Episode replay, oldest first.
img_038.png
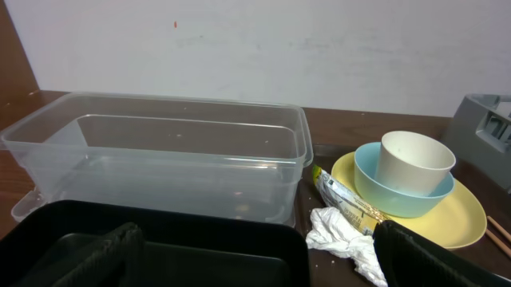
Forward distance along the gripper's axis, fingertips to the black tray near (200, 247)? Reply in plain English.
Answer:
The black tray near (200, 247): 12.5 centimeters.
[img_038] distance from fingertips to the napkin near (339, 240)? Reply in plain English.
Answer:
It's 19.9 centimeters.
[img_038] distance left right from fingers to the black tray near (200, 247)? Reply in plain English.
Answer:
Just about 5.9 centimeters to the left.
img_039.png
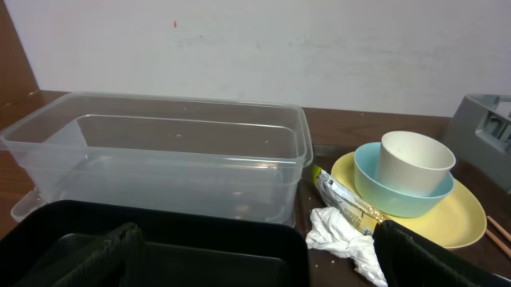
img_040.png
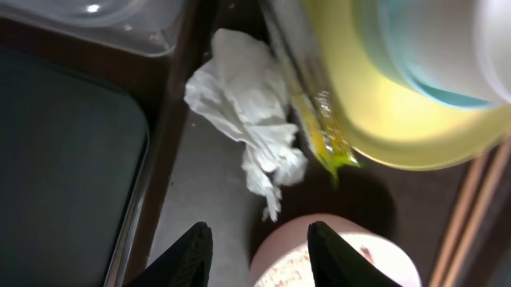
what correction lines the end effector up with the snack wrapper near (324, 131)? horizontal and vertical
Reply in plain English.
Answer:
Slide 3.7 centimeters to the right and 1.7 centimeters up.
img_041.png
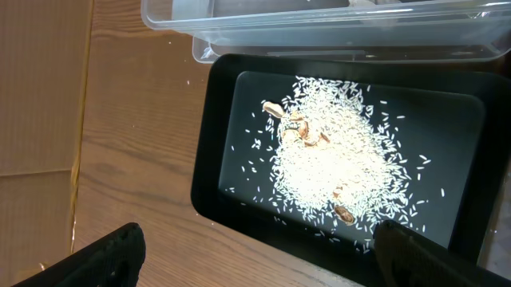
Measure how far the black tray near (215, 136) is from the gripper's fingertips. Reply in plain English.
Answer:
About 23.2 centimeters straight-line.
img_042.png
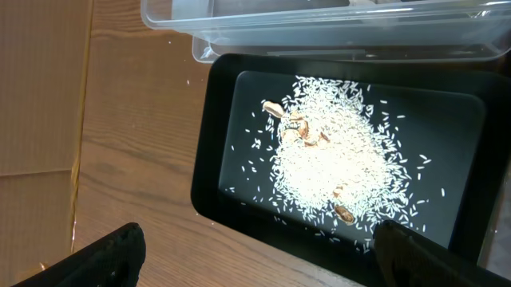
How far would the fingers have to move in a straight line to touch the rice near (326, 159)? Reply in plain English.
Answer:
The gap is 19.0 centimeters.
